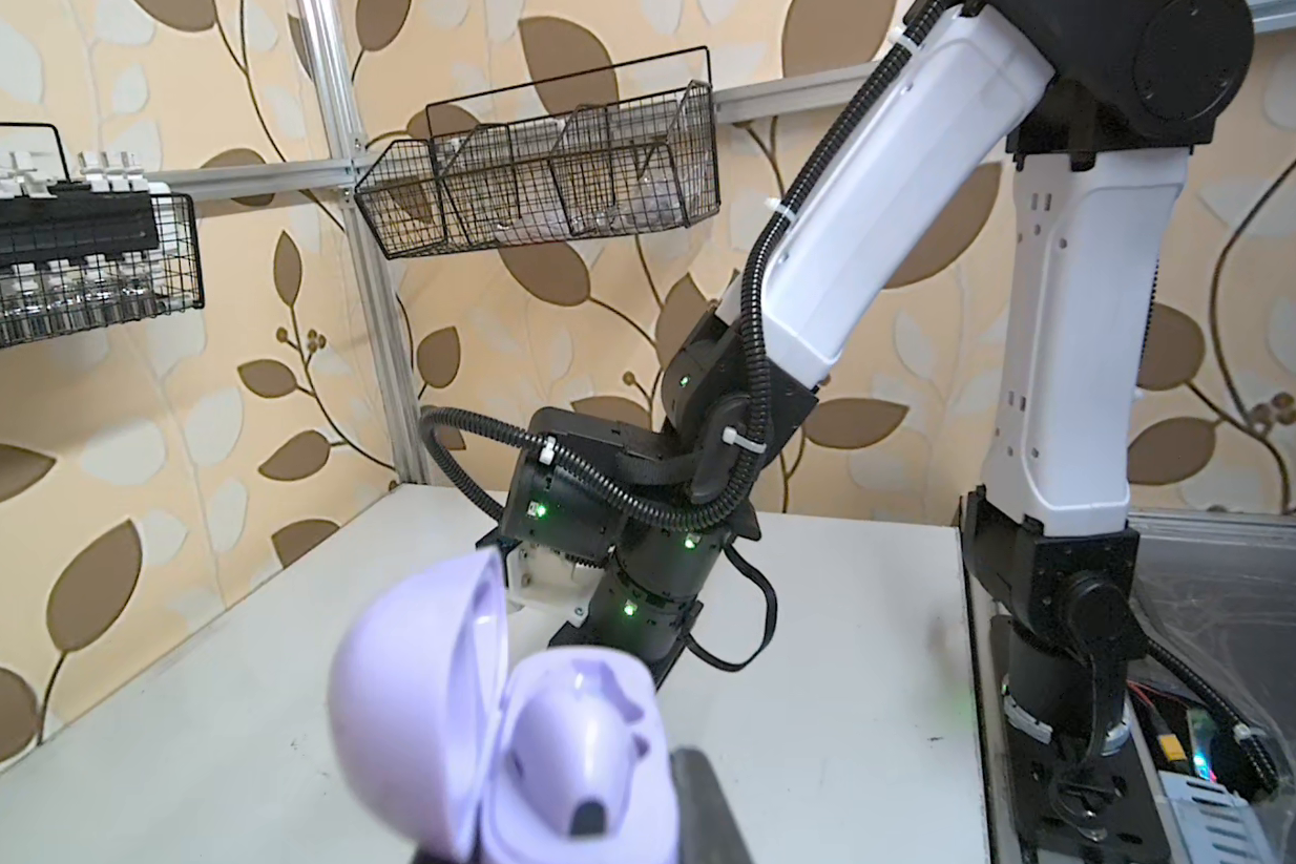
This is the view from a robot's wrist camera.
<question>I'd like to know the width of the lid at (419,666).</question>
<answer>19 millimetres</answer>
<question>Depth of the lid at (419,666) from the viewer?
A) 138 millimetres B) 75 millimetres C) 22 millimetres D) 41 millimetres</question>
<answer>B</answer>
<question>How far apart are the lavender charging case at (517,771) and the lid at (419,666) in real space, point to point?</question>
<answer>16 millimetres</answer>
